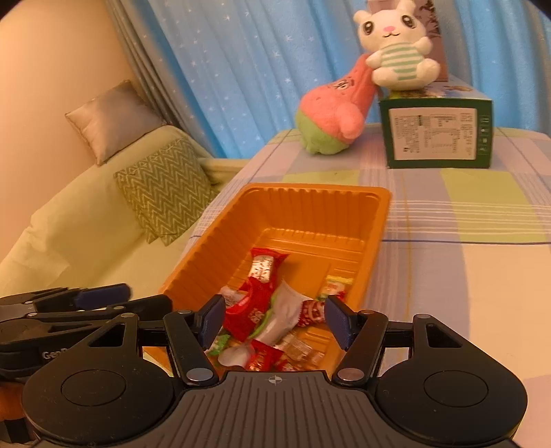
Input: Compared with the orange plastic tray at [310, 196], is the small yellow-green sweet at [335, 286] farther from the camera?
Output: nope
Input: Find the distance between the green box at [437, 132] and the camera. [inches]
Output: 13.3
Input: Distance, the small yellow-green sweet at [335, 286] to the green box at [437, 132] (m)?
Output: 0.309
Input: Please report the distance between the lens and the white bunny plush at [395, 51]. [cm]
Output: 30.3
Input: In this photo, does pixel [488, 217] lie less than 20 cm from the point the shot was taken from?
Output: nope
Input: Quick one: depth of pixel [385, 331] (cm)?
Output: 8.0
